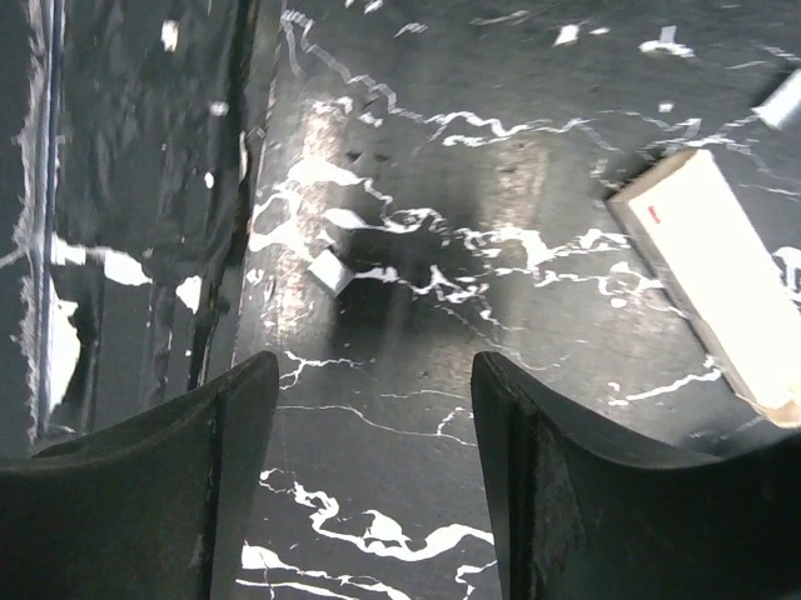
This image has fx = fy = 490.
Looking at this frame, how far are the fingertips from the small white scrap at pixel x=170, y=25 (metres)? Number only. 0.139
